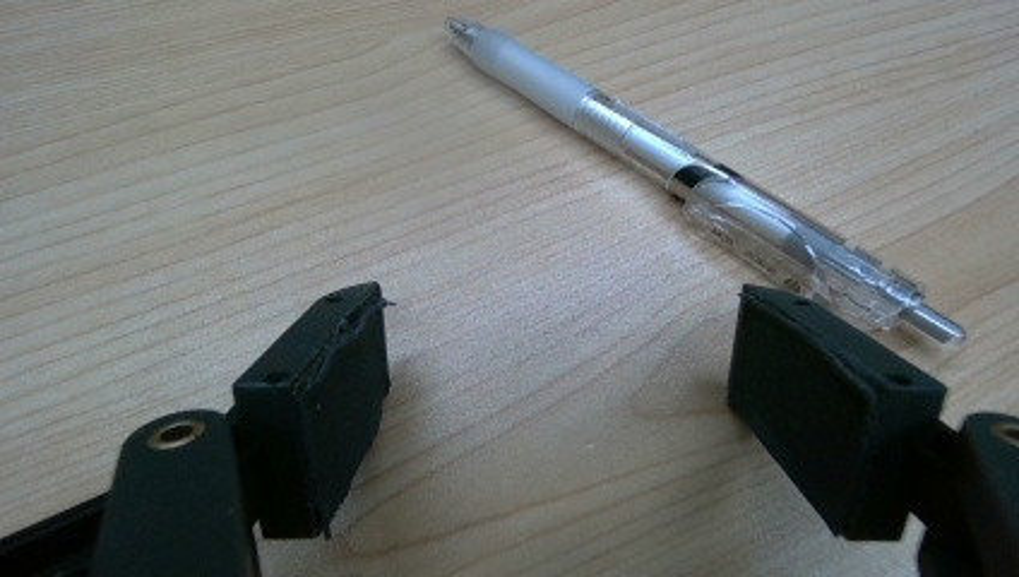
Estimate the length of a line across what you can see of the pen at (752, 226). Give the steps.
Actual size ≈ 14.4 cm
Edge pixels: (452, 43), (947, 345)
Apparent size = √((947 − 452)² + (345 − 43)²) = 580 px
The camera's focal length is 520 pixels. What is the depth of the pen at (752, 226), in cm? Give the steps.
Depth = focal length × actual size ÷ apparent size = 520 × 14.4 ÷ 580 = 12.9 cm
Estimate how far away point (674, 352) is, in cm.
11.0
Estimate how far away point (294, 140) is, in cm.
13.8
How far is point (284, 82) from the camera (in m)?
0.149
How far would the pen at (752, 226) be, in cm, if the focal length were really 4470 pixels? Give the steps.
Depth = focal length × actual size ÷ apparent size = 4470 × 14.4 ÷ 580 = 111.0 cm
